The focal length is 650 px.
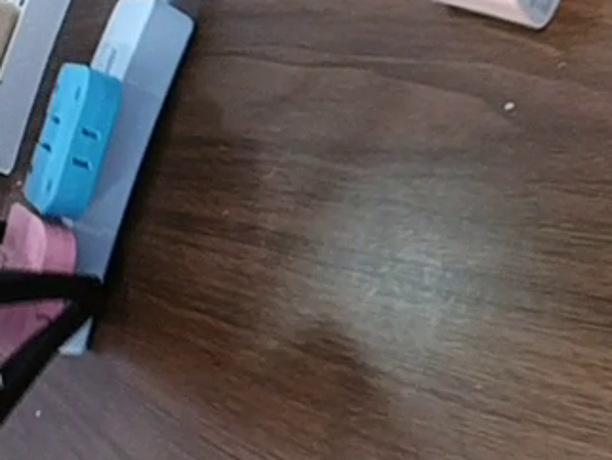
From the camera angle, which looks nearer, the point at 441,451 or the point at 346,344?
the point at 441,451

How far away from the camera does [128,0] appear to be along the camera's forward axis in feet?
0.96

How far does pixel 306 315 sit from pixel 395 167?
59 millimetres

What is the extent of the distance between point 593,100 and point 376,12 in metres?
0.09

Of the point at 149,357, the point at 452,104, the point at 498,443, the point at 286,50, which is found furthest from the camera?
the point at 149,357

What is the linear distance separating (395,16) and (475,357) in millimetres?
122

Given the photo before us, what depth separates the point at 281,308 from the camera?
22.9 cm

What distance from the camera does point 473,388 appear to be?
0.576 ft

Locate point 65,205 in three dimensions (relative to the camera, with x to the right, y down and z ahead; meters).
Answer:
(-0.104, -0.010, 0.268)

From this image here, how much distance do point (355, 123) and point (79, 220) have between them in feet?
0.45

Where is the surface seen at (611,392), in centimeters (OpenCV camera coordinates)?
(7.7, 4.2, 14.9)

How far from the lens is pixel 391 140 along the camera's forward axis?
0.21 meters

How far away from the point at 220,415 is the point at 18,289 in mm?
93

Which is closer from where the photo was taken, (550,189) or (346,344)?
(550,189)

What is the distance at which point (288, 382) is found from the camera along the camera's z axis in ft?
0.72

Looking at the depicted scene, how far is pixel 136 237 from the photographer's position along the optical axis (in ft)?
0.97

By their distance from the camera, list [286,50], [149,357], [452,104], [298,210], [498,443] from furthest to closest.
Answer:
[149,357], [286,50], [298,210], [452,104], [498,443]

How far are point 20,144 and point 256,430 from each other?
0.955ft

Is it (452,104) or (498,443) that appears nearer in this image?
(498,443)

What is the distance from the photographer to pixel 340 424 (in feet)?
0.67

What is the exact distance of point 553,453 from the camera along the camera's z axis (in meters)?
0.16

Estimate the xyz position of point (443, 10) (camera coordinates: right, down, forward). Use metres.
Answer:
(0.045, -0.075, 0.208)

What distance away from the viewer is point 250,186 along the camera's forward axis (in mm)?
251
